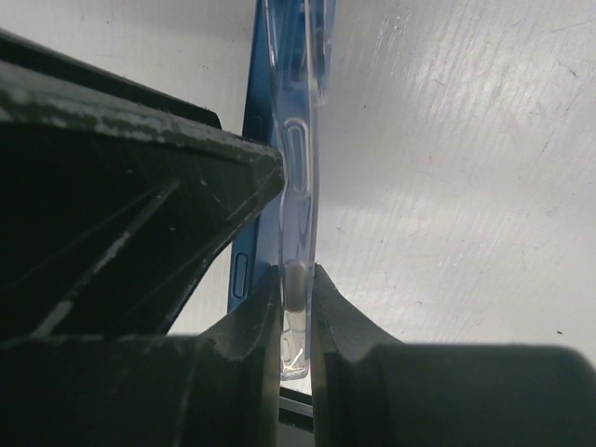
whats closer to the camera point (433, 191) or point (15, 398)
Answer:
Point (15, 398) is nearer the lens.
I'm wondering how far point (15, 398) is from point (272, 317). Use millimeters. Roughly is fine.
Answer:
Approximately 65 mm.
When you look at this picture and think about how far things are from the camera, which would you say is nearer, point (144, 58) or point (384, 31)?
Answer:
point (384, 31)
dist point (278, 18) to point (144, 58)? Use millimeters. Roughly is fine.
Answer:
Roughly 83 mm in a straight line.
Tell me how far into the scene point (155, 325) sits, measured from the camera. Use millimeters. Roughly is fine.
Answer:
About 80 mm.
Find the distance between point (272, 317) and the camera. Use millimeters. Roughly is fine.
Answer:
About 93 mm.
